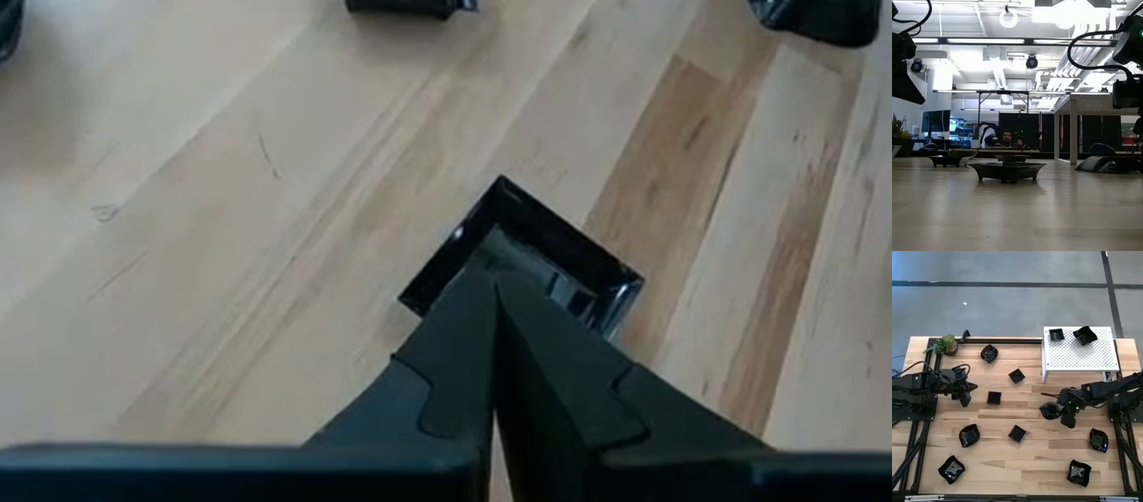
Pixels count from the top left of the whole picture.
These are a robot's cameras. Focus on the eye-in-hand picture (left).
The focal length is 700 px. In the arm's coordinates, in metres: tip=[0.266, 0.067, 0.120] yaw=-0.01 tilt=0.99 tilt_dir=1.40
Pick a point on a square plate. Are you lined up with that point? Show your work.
Square plate: pixel (552, 267)
Going straight down, the gripper lands at: (379, 484)
Offset right in the picture ≈ 0.056 m
Offset up in the picture ≈ 0.073 m
Picture right, in the arm's axes = (cos(yaw), sin(yaw)) = (cos(-0.01), sin(-0.01)) = (1.000, -0.010)
Picture up, in the arm's axes = (-sin(yaw), cos(yaw)) = (0.010, 1.000)
Move = offset right · picture right + offset up · picture up = 0.056 · (1.000, -0.010) + 0.073 · (0.010, 1.000) = (0.057, 0.072) m
New position = tip + move = (0.266, 0.067) + (0.057, 0.072) = (0.323, 0.139) m
Length of the move = √(0.057² + 0.072²) = 0.092 m
Lined up (within 0.02 m)? 0.092 ≥ 0.02, so no
